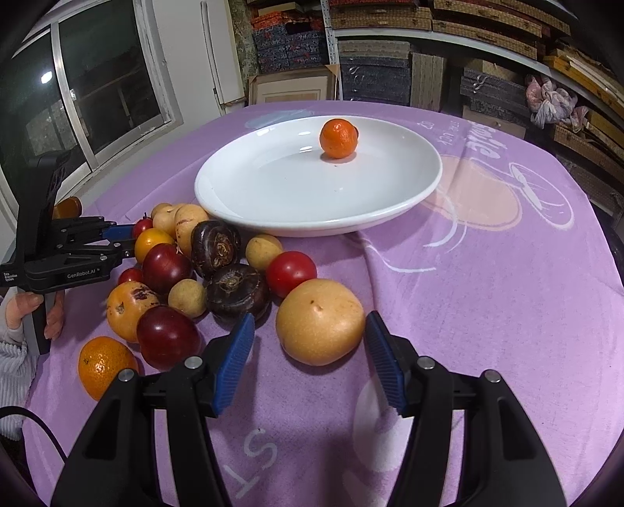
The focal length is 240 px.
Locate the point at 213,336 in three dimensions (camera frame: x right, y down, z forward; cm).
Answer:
(-6.3, 5.3, 14.4)

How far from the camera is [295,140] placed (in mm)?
315

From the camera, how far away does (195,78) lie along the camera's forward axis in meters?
1.05

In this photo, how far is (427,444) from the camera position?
1.57 inches

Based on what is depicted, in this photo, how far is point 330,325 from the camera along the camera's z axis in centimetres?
10.8

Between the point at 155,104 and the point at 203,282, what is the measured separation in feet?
5.04

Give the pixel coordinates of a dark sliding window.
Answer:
(97, 78)

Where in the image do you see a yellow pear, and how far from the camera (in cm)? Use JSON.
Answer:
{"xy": [320, 321], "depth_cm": 10.9}

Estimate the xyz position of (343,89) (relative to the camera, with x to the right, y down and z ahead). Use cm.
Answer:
(20.0, -97.9, 113.9)

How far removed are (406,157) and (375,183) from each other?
62mm

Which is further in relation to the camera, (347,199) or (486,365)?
(347,199)

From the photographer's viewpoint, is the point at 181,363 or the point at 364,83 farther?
the point at 364,83

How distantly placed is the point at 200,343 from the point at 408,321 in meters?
0.13

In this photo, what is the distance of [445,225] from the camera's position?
0.18m

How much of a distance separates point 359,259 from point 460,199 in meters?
0.14

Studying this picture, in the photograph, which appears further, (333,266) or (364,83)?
(364,83)

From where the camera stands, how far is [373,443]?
8.8 centimetres

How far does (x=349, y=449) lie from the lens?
90mm

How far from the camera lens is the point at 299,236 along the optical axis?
16.6cm
